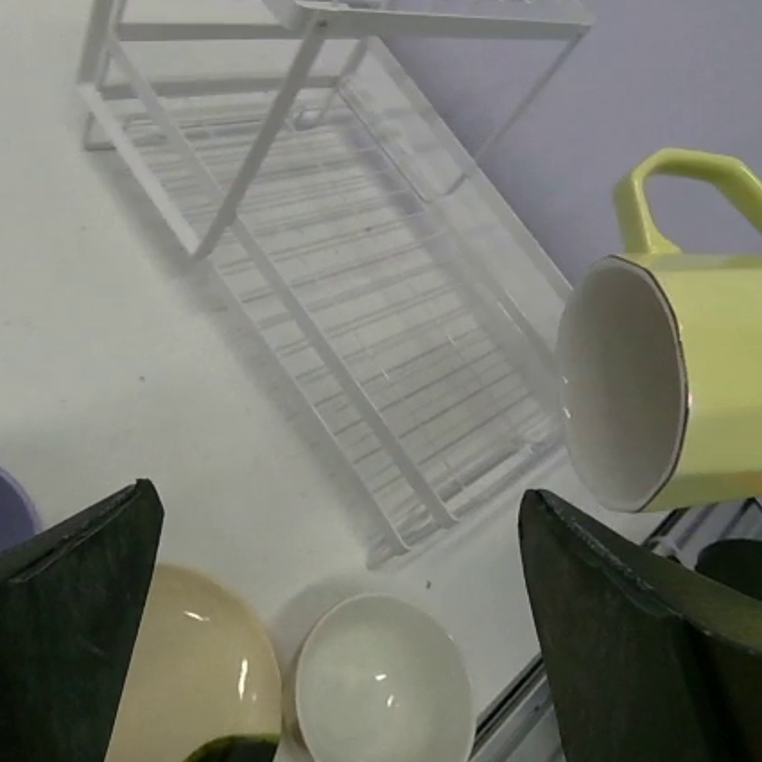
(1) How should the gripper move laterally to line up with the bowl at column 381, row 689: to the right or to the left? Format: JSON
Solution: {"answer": "right"}
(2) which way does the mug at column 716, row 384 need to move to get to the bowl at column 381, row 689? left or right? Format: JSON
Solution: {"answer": "left"}
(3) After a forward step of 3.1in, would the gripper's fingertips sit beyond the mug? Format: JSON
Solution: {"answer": true}
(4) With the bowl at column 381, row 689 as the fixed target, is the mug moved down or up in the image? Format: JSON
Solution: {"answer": "down"}
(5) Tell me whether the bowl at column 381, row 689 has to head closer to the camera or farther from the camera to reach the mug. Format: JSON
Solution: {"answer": "closer"}
